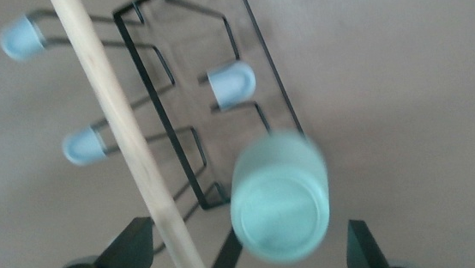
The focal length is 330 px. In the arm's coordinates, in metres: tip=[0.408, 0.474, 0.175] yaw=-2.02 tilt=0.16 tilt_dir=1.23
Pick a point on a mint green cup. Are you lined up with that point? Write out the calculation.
Mint green cup: at (279, 194)
Where the gripper would land: (264, 201)
Error right in the picture ≈ 0.008 m
Error up in the picture ≈ 0.004 m
Picture right, in the arm's axes = (cos(yaw), sin(yaw)) = (cos(-2.02), sin(-2.02)) = (-0.434, -0.901)
Picture up, in the arm's axes = (-sin(yaw), cos(yaw)) = (0.901, -0.434)
Move = error right × picture right + error up × picture up = 0.008 × (-0.434, -0.901) + 0.004 × (0.901, -0.434) = (0.000, -0.009) m
New position = tip + move = (0.408, 0.474) + (0.000, -0.009) = (0.408, 0.465) m
Length of the move = √(0.000² + (-0.009)²) = 0.009 m
Lined up (within 0.02 m)? 0.009 < 0.02, so yes
